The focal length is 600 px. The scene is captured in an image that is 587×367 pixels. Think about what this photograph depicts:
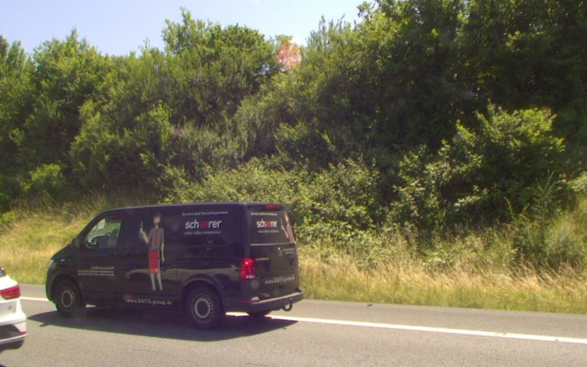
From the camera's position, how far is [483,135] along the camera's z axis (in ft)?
75.3

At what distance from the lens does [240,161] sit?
25.8 meters

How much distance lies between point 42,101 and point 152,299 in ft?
85.2

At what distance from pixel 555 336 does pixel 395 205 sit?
32.2ft

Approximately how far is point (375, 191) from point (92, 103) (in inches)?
705

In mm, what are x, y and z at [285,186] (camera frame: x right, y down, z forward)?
(-303, 105, 20210)

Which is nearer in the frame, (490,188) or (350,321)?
(350,321)

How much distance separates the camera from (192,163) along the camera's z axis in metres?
25.7

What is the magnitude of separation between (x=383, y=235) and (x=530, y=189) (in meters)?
4.26

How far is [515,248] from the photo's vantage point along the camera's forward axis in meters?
16.0

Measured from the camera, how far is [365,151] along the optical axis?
2231cm

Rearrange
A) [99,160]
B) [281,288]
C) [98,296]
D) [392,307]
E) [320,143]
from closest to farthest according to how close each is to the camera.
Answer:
[281,288]
[98,296]
[392,307]
[320,143]
[99,160]

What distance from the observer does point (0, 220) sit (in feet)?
91.3

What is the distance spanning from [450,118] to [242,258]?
16.6m

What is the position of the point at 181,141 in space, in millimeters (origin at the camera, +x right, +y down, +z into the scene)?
(-4965, -1802, 26239)

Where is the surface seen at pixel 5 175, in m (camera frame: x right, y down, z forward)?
(-15.17, -0.46, 30.19)

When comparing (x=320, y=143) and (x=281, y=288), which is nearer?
(x=281, y=288)

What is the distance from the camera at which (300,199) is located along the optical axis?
64.3 feet

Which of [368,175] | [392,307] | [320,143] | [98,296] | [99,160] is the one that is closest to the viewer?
[98,296]

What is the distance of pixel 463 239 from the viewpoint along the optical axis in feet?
56.4

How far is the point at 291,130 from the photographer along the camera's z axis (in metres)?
26.0

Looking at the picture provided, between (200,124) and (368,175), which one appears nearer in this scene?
(368,175)

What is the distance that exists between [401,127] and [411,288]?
11.8 meters
